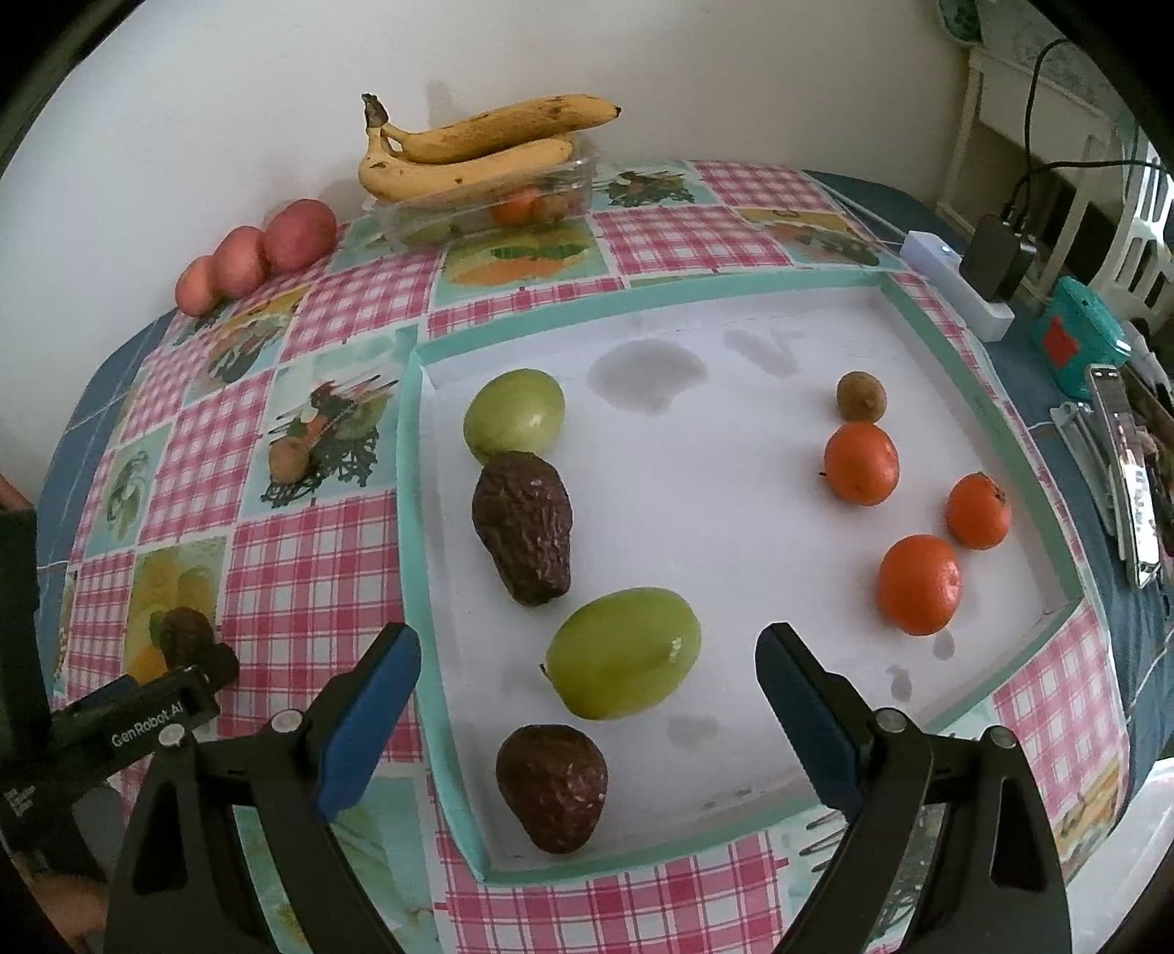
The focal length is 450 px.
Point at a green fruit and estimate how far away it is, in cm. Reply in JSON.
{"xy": [625, 647], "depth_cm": 12.9}
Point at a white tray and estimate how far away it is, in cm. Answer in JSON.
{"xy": [703, 498], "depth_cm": 18.6}
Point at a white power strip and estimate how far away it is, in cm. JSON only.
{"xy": [923, 249], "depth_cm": 25.6}
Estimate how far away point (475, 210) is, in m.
0.281
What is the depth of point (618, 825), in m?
0.130
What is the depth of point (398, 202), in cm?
25.9
